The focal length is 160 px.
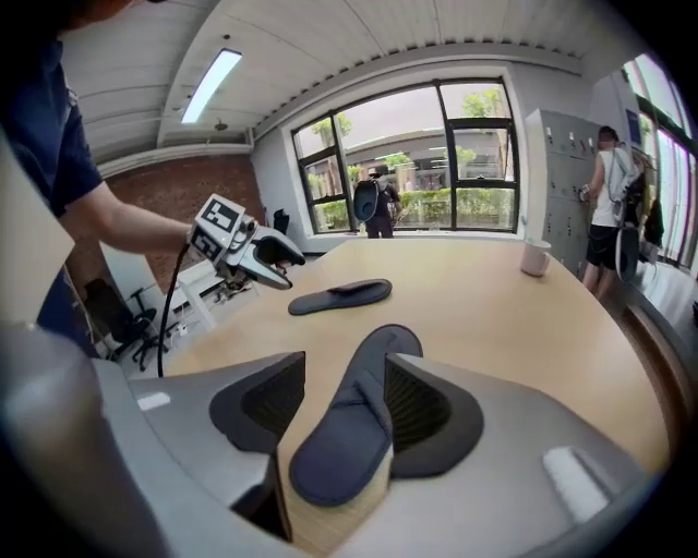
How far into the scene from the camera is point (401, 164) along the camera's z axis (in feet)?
6.647

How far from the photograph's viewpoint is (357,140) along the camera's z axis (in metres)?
2.107

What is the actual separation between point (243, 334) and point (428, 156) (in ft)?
8.667

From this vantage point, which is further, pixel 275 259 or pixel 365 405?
pixel 275 259

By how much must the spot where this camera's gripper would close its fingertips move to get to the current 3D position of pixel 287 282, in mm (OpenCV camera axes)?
(-92, -36, 159)

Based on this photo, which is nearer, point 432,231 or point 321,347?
point 321,347

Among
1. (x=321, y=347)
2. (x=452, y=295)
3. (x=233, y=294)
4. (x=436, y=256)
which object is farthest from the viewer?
(x=233, y=294)

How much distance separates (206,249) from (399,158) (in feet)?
8.496

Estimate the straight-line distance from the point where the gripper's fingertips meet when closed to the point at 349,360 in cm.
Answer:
17.1

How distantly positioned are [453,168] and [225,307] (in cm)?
353.7

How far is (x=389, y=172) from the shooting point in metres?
2.163

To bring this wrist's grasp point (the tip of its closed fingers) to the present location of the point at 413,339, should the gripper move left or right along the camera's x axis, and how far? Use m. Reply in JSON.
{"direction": "right", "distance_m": 0.115}

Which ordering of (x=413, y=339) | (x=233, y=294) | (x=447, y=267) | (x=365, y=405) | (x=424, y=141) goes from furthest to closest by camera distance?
(x=233, y=294) → (x=424, y=141) → (x=447, y=267) → (x=413, y=339) → (x=365, y=405)

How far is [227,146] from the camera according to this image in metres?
2.063

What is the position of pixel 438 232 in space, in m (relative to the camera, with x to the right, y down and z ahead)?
(1.263, -0.553, 2.043)

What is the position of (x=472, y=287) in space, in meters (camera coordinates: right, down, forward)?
(0.319, 0.036, 0.356)

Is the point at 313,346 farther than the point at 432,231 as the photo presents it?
No

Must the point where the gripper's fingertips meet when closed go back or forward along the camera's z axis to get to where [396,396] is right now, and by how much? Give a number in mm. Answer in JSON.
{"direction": "back", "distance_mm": 29}

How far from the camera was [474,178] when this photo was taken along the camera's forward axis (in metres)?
1.650

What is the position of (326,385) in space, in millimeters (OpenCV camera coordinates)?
(-30, 167, 215)

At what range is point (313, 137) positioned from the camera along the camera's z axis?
234.6 cm

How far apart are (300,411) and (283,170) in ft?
11.130

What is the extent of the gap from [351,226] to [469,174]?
6.411 ft

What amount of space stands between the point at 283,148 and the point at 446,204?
2.852 meters

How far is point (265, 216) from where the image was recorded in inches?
130.56

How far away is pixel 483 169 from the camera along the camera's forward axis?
1.544 m

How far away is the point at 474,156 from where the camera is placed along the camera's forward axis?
1.518m
